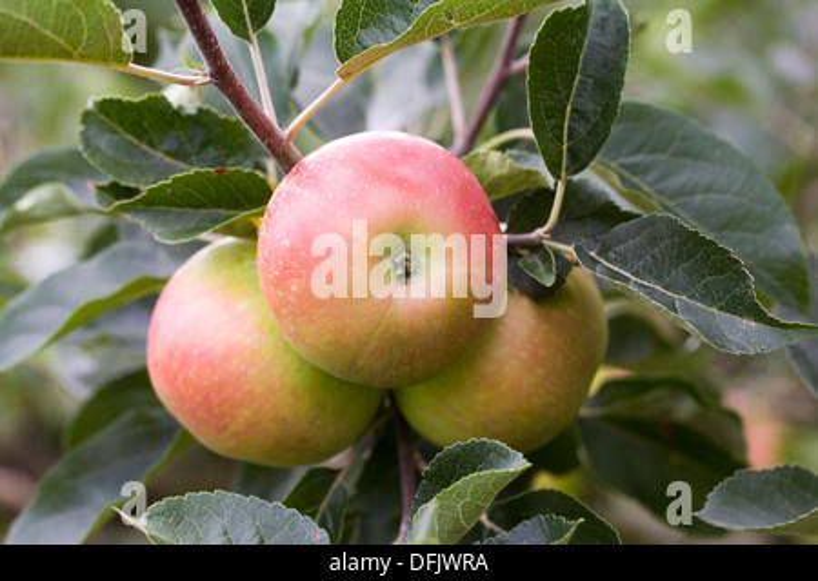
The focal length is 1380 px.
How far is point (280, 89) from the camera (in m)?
0.51
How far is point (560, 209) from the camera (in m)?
0.44
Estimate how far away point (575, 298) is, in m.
0.45
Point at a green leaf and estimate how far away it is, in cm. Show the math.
Location: (708, 195)
Endpoints: (618, 120), (808, 278)
Span in pixels = √((808 − 618)² + (278 − 120)²) = 247 px
Physical span ≈ 8.9 cm
Depth = focal length × physical span / span in pixels = 1380 × 8.9 / 247 = 49.7 cm
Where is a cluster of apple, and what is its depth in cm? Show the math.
Location: (369, 315)
Endpoints: (151, 325), (598, 304)
Span in pixels = √((598 − 151)² + (325 − 304)²) = 447 px
Physical span ≈ 13.9 cm
Depth = focal length × physical span / span in pixels = 1380 × 13.9 / 447 = 42.9 cm
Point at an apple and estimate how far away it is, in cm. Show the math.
Location: (382, 258)
Endpoints: (335, 140), (428, 376)
Span in pixels = √((428 − 335)² + (376 − 140)²) = 254 px
Physical span ≈ 7.4 cm
Depth = focal length × physical span / span in pixels = 1380 × 7.4 / 254 = 40.2 cm
